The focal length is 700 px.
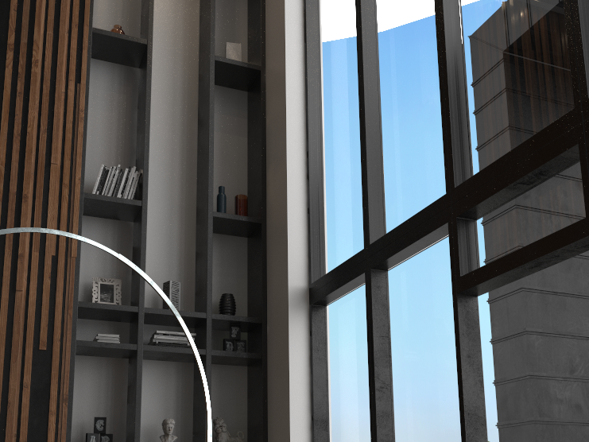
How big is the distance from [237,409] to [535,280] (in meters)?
3.25

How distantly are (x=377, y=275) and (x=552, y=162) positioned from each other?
1.48m

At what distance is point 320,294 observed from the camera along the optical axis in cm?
488

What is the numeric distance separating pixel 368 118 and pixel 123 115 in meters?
2.20

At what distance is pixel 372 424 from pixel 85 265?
2566mm

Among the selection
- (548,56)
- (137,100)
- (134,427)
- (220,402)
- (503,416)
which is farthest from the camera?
(503,416)

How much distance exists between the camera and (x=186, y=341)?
5081mm

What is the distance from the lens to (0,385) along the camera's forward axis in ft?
13.9

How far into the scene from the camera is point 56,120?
504 cm

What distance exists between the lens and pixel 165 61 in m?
6.18

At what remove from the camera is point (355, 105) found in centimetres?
506

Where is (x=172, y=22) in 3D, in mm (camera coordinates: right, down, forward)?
(-1055, -1667, 6345)

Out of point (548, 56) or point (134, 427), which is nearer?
point (548, 56)

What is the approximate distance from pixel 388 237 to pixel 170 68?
2.92 metres

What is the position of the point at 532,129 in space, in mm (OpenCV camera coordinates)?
(1074, -397, 3316)

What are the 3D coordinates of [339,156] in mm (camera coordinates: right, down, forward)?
(317, -452, 5194)

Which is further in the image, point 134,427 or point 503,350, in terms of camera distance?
point 503,350

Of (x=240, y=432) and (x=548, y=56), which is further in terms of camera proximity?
(x=240, y=432)

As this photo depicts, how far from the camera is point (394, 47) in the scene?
15.3ft

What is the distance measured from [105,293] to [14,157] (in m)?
1.11

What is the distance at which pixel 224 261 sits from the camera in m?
5.73

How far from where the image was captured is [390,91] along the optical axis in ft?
15.2

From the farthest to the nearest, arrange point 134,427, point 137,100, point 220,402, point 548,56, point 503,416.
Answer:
point 503,416 > point 137,100 > point 220,402 > point 134,427 > point 548,56
